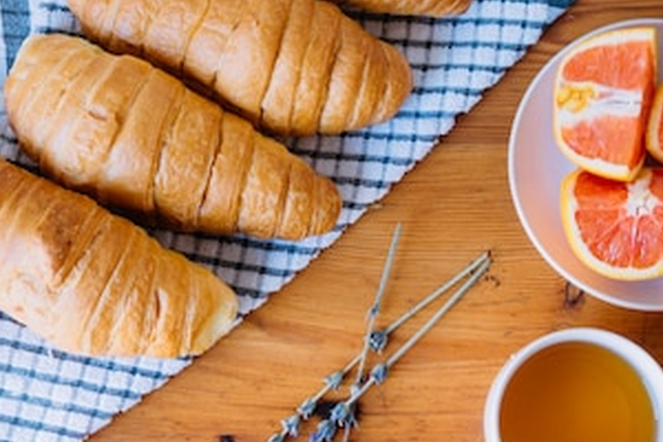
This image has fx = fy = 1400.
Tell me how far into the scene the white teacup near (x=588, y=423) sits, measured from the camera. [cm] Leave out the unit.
65.3
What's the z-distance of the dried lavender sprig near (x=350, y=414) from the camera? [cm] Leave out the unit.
68.0
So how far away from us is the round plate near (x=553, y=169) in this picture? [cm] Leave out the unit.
67.1
